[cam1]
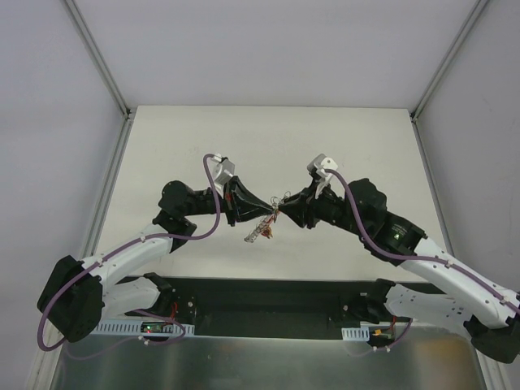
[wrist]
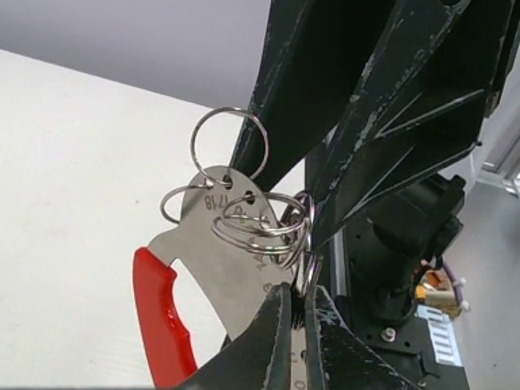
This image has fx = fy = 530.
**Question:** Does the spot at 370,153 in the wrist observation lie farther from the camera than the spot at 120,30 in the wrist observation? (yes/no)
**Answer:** No

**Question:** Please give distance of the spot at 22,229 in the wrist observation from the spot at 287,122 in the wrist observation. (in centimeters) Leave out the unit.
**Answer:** 39.4

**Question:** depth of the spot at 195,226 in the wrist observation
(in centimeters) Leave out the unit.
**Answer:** 17.5

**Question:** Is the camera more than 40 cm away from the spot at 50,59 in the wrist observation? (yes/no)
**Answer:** Yes

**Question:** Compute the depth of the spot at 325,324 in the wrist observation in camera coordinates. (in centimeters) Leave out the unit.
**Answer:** 11.0

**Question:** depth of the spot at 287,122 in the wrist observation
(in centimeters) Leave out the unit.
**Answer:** 17.2

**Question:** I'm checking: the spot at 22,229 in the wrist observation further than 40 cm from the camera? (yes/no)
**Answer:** Yes

